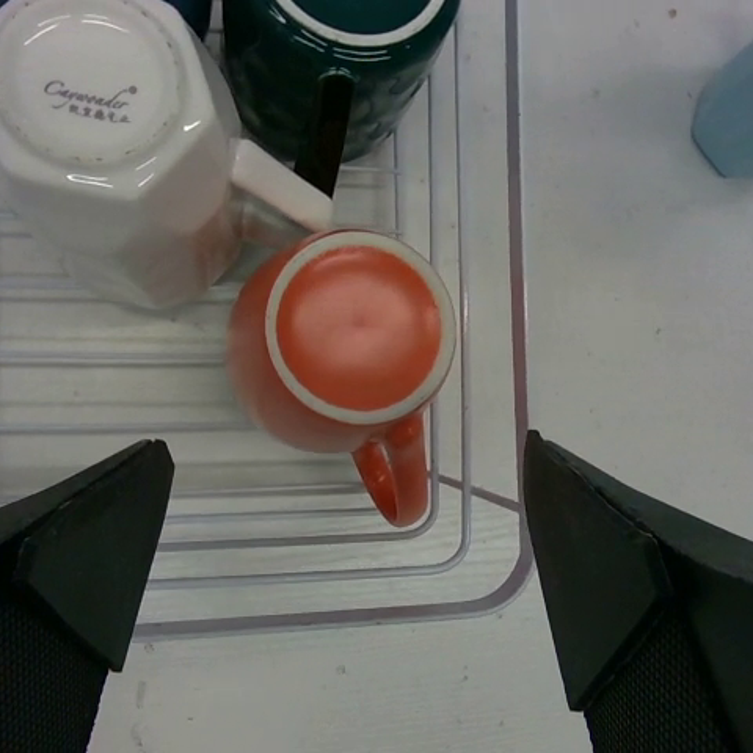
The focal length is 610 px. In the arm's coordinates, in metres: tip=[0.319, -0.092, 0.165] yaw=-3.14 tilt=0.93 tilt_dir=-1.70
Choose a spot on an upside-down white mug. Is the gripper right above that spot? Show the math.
Upside-down white mug: at (98, 141)
Spot straight below the gripper: (296, 456)
Error right in the image ~ -0.062 m
Error up in the image ~ 0.085 m
Image right, in the arm's axes = (cos(yaw), sin(yaw)) = (cos(-3.14), sin(-3.14)) = (-1.000, -0.002)
Image up, in the arm's axes = (-sin(yaw), cos(yaw)) = (0.002, -1.000)
Move = error right * image right + error up * image up = -0.062 * (-1.000, -0.002) + 0.085 * (0.002, -1.000) = (0.062, -0.085) m
Goal = tip + move = (0.319, -0.092) + (0.062, -0.085) = (0.381, -0.177) m
Distance to move = sqrt(0.062**2 + (-0.085)**2) = 0.105 m
Lined up (within 0.02 m)? 0.105 >= 0.02, so no
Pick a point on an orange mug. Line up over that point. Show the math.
Orange mug: at (349, 338)
Spot straight below the gripper: (296, 456)
Error right in the image ~ 0.005 m
Error up in the image ~ 0.038 m
Image right, in the arm's axes = (cos(yaw), sin(yaw)) = (cos(-3.14), sin(-3.14)) = (-1.000, -0.002)
Image up, in the arm's axes = (-sin(yaw), cos(yaw)) = (0.002, -1.000)
Move = error right * image right + error up * image up = 0.005 * (-1.000, -0.002) + 0.038 * (0.002, -1.000) = (-0.005, -0.038) m
Goal = tip + move = (0.319, -0.092) + (-0.005, -0.038) = (0.314, -0.130) m
Distance to move = sqrt((-0.005)**2 + (-0.038)**2) = 0.038 m
Lined up already (within 0.02 m)? 0.038 >= 0.02, so no
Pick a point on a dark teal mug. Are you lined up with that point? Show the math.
Dark teal mug: at (333, 63)
Spot straight below the gripper: (296, 456)
Error right in the image ~ 0.002 m
Error up in the image ~ 0.133 m
Image right, in the arm's axes = (cos(yaw), sin(yaw)) = (cos(-3.14), sin(-3.14)) = (-1.000, -0.002)
Image up, in the arm's axes = (-sin(yaw), cos(yaw)) = (0.002, -1.000)
Move = error right * image right + error up * image up = 0.002 * (-1.000, -0.002) + 0.133 * (0.002, -1.000) = (-0.002, -0.133) m
Goal = tip + move = (0.319, -0.092) + (-0.002, -0.133) = (0.317, -0.225) m
Distance to move = sqrt((-0.002)**2 + (-0.133)**2) = 0.133 m
Lined up (within 0.02 m)? 0.133 >= 0.02, so no
